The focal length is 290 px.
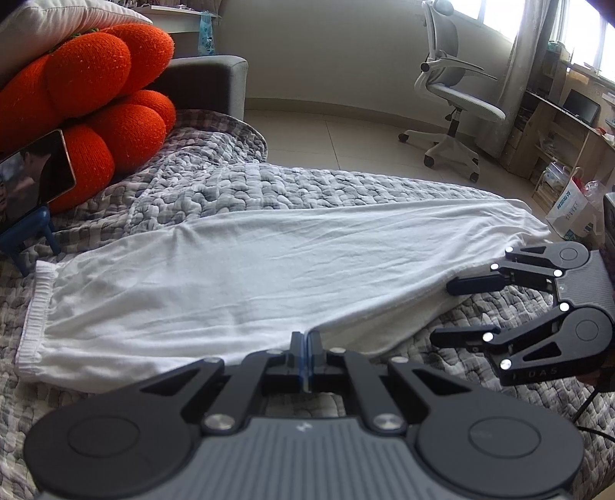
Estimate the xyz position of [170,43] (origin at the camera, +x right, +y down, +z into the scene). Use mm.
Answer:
(-206, -355, 304)

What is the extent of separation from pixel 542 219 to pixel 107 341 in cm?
200.7

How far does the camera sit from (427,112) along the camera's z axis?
5.960 feet

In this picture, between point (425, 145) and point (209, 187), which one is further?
point (425, 145)

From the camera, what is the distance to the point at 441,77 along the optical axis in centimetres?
118.9

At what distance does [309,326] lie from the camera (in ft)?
0.650

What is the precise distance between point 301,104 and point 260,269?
6.433 ft

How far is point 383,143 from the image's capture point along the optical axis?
1.591m

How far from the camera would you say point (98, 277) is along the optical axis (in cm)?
20.3

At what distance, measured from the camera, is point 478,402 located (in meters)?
0.062

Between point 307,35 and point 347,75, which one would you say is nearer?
point 307,35

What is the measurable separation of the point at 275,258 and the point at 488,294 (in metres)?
0.216

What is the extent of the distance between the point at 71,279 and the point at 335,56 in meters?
2.039

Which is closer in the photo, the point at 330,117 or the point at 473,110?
the point at 473,110

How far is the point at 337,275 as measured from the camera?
9.40 inches

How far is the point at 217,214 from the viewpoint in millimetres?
278

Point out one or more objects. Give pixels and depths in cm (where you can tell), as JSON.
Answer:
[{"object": "grey office chair", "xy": [451, 92], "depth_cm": 117.2}, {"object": "waistband", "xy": [37, 307]}]

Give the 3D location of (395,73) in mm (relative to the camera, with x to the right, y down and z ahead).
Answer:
(659, -1408, 1613)
